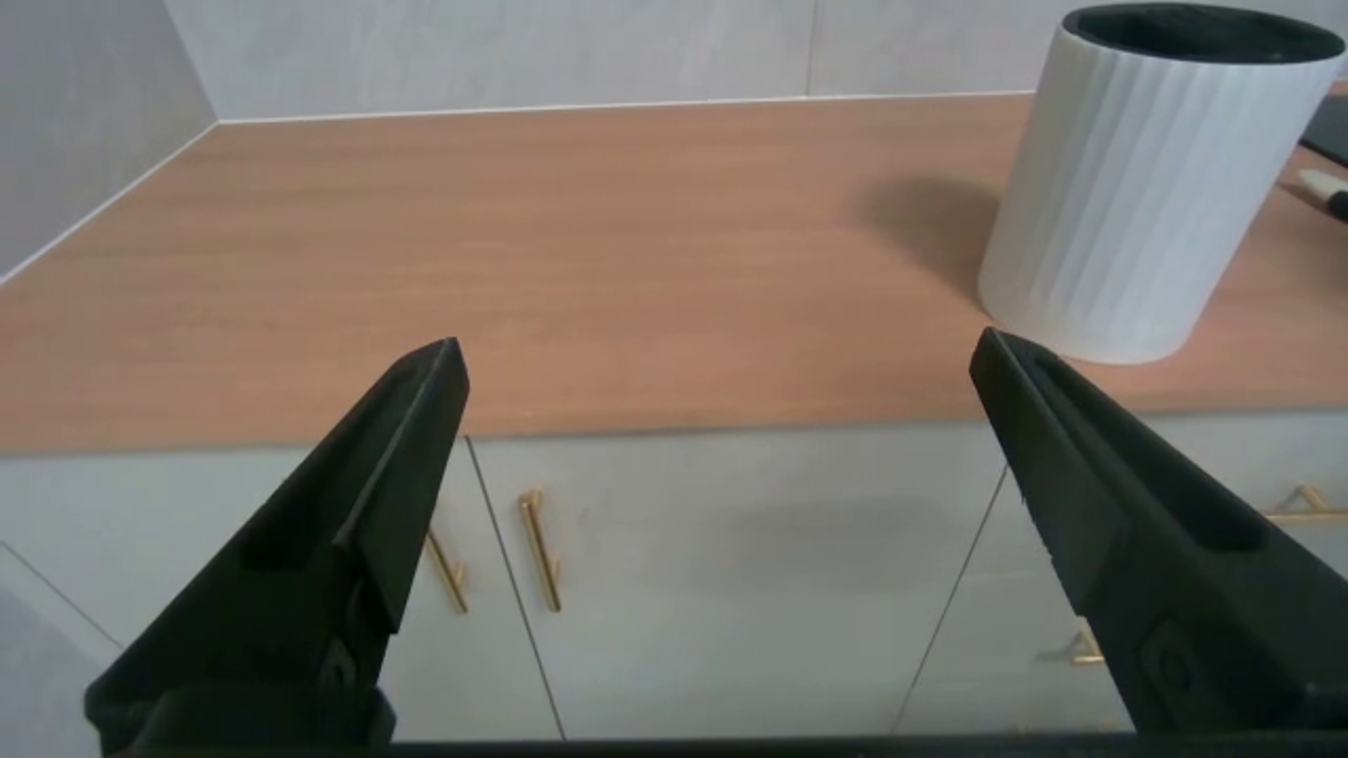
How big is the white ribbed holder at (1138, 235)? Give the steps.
True span ~ 19.6 cm
Edges: (1100, 360), (1193, 63)
Span in the image = sqrt((1193 - 1100)**2 + (360 - 63)**2) = 311 px
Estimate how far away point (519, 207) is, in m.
0.699
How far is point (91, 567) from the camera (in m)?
0.584
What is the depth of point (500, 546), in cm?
57.6
